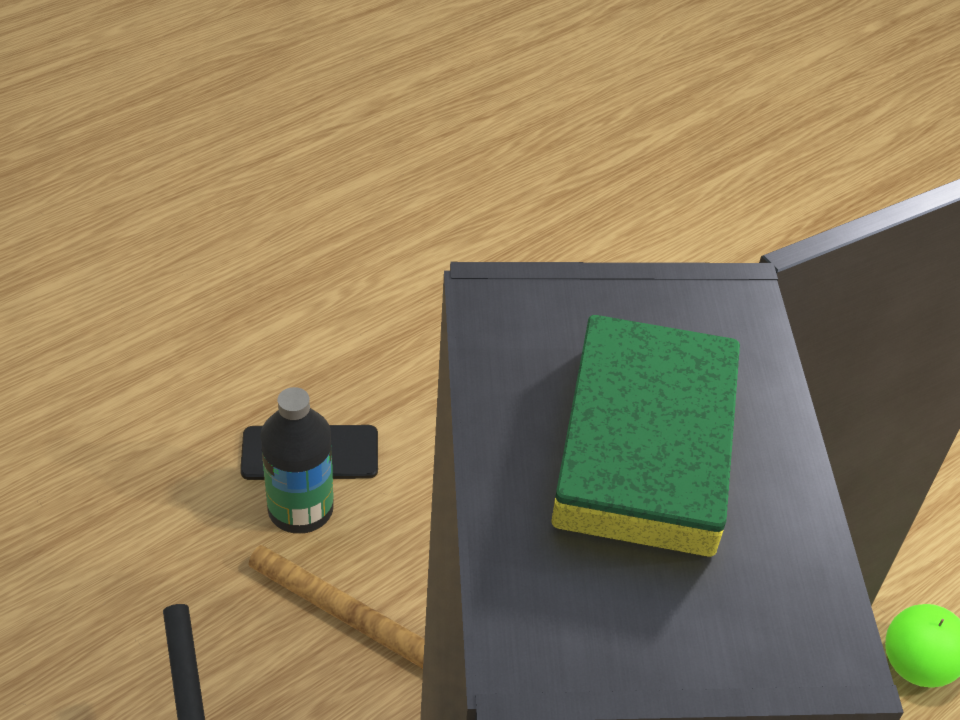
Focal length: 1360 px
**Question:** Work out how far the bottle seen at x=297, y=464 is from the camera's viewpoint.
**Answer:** 1.31 meters

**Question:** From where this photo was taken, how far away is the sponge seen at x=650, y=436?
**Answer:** 0.59 meters

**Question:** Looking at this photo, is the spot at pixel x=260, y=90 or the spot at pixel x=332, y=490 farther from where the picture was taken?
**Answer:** The spot at pixel x=260, y=90

